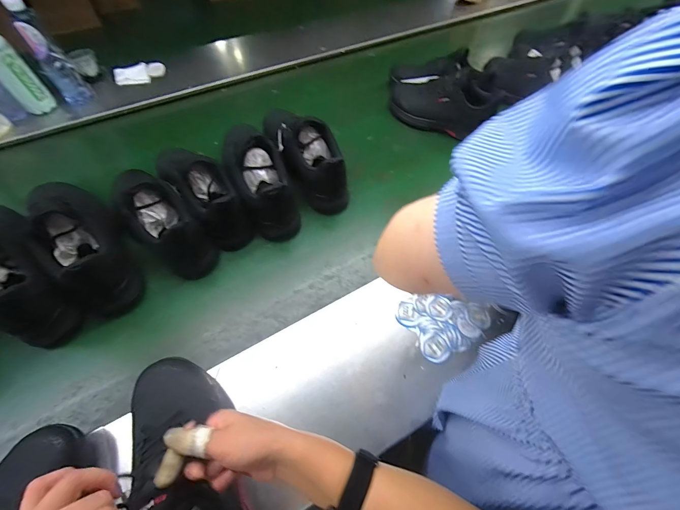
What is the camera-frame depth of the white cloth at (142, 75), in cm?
92.5
